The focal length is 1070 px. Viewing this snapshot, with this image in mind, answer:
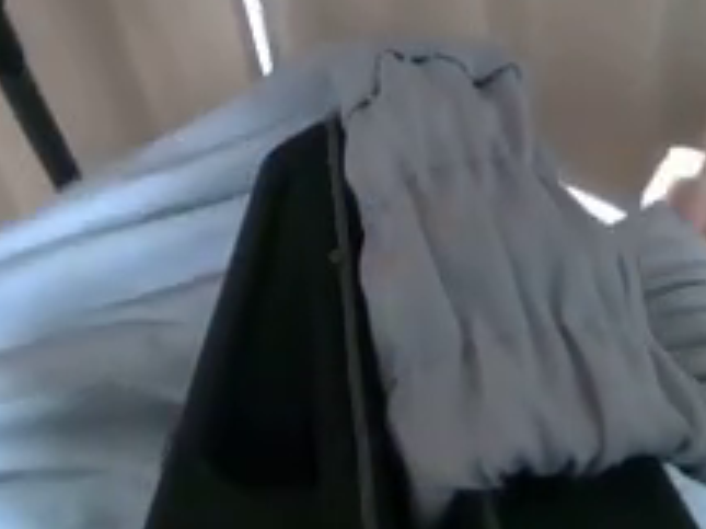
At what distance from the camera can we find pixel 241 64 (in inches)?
40.37

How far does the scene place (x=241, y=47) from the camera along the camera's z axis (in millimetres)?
1007

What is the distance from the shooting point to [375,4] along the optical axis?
3.266 ft

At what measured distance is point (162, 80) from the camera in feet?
3.399

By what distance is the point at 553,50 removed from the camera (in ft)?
3.562
